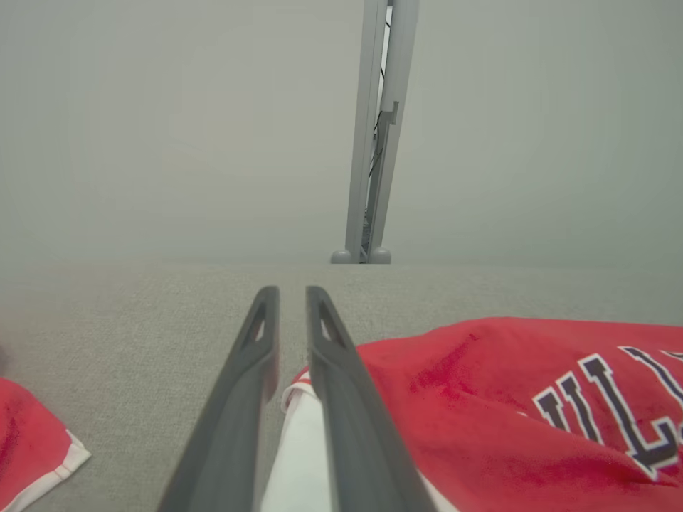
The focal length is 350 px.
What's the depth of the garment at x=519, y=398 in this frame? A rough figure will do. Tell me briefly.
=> Depth: 183 mm.
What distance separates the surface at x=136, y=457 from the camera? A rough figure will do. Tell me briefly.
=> Somewhere near 173 mm.
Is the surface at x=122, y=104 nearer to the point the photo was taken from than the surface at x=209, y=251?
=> Yep
